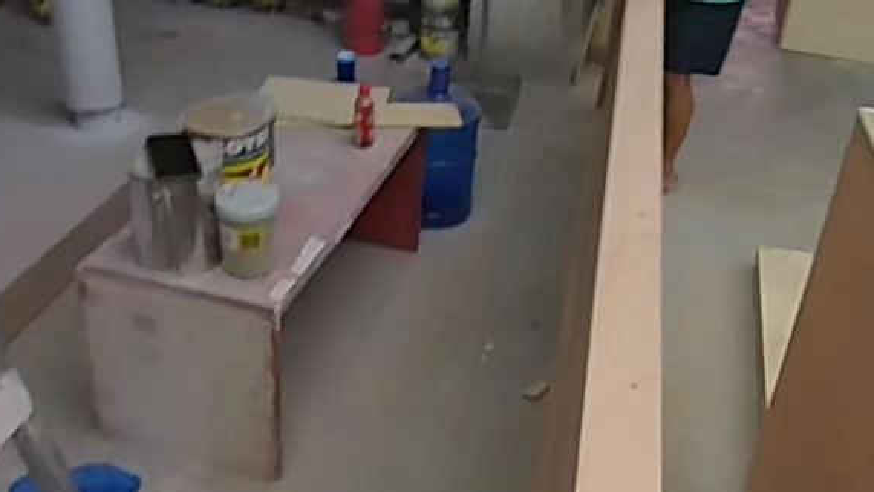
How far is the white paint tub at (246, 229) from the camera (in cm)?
164.9
